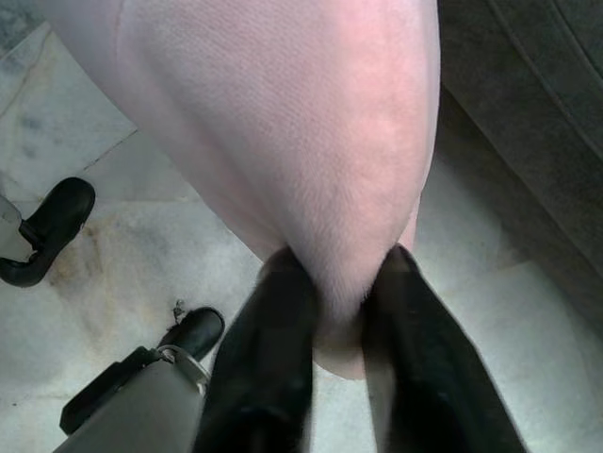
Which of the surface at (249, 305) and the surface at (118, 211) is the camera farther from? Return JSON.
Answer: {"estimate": "surface at (118, 211)"}
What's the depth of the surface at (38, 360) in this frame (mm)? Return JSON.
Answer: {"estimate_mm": 602}
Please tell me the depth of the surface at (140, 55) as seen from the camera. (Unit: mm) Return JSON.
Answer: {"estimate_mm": 67}
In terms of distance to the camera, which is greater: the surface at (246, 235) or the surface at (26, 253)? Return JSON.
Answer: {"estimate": "surface at (26, 253)"}
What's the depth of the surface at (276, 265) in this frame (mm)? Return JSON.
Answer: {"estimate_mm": 69}
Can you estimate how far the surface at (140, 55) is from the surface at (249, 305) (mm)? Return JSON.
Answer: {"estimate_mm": 48}
